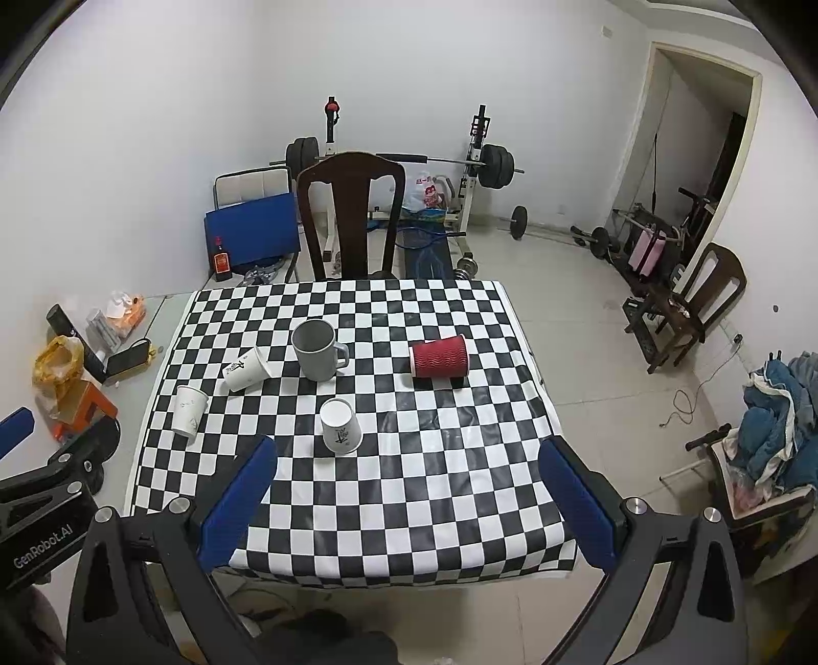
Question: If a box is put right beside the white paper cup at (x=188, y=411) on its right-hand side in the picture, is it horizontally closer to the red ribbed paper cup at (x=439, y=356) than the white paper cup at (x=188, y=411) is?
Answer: Yes.

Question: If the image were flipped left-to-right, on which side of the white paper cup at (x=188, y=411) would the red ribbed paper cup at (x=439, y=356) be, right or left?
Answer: Left.

